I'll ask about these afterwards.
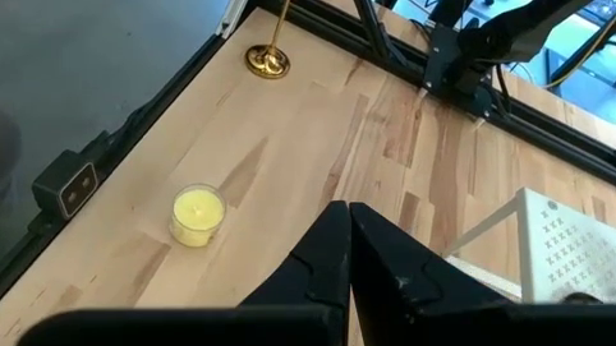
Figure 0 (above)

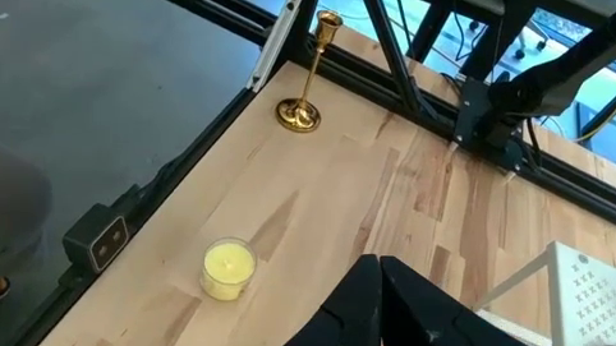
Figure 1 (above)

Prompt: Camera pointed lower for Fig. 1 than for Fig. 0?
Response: no

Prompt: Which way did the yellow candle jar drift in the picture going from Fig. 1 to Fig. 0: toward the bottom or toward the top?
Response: toward the top

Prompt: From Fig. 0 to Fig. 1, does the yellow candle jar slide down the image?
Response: yes

